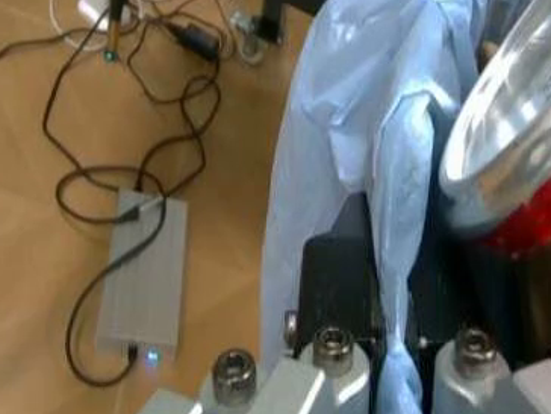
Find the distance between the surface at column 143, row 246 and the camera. Its depth is about 96.8cm.
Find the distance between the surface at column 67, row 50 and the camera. Its depth is about 120.3cm.
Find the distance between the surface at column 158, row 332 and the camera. Its depth is about 89.7cm.
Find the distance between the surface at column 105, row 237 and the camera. Its depth is about 99.1cm.
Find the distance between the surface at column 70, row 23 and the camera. Its depth is about 125.1cm.
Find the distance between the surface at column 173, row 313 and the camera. Its depth is about 92.1cm.
